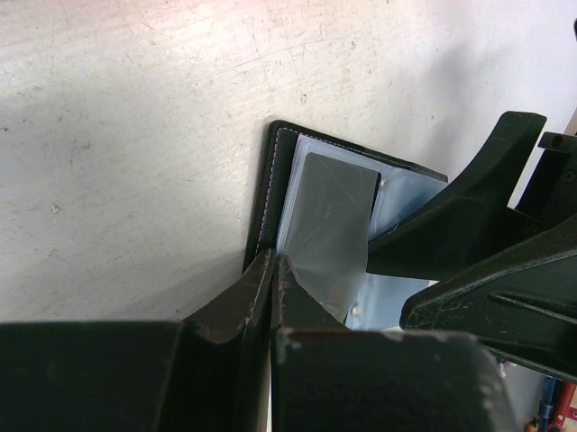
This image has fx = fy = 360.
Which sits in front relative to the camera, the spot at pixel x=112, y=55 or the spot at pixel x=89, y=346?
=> spot at pixel x=89, y=346
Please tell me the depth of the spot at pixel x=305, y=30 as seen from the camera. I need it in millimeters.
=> 152
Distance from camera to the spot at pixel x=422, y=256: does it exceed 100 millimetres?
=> yes
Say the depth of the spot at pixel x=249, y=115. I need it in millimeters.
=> 141
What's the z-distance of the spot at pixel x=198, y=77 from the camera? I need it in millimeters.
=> 124
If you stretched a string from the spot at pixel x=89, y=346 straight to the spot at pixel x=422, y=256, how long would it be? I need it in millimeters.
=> 183
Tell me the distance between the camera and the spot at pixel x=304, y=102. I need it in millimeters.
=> 158
